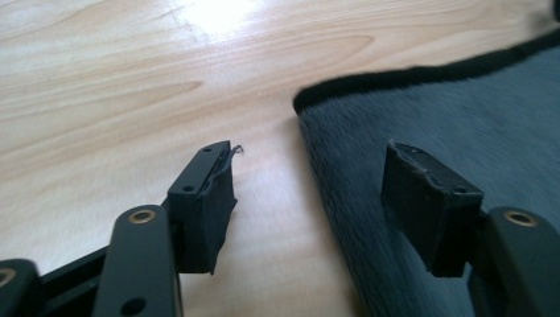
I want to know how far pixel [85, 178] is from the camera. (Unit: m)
0.112 meters
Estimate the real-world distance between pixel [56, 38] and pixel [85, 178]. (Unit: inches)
3.0 inches
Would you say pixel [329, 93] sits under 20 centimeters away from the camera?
yes
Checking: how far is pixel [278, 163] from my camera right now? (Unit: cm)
12.5 centimeters
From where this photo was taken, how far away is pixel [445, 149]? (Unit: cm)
12.1 centimeters
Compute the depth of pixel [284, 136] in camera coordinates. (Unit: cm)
13.0 centimeters
